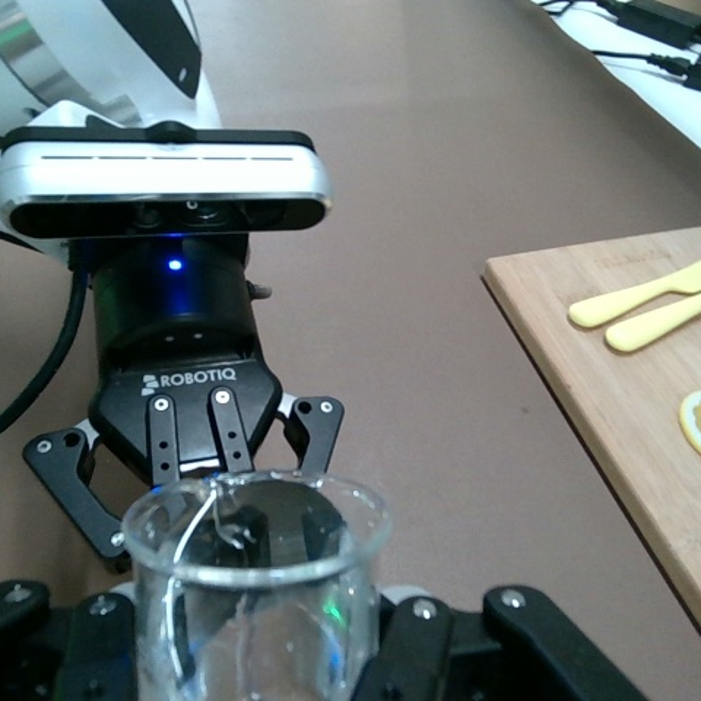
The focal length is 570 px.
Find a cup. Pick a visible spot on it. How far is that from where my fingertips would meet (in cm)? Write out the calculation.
Where the fingertips would meet: pixel (281, 558), depth: about 16.4 cm
Cup: pixel (254, 592), depth: about 11.3 cm
Forward = object depth - fingertip depth = 11.3 - 16.4 = -5.1 cm
Right of the fingertips: about -0.2 cm
Down from the fingertips: about -1.2 cm
Distance = sqrt(forward^2 + right^2 + down^2) = sqrt((-5.1)^2 + (-0.2)^2 + (-1.2)^2) = 5.2 cm
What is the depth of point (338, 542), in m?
0.13
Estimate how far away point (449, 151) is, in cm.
57.0
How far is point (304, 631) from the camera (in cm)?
11.0
